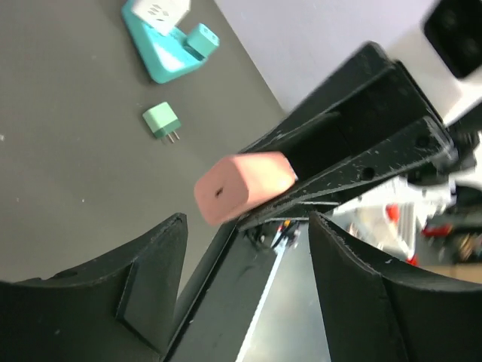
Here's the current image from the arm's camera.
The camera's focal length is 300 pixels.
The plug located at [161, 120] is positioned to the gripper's left.
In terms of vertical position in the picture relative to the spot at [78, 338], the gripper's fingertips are further up.
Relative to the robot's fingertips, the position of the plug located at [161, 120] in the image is higher.
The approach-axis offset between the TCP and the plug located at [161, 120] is 27.3 cm.
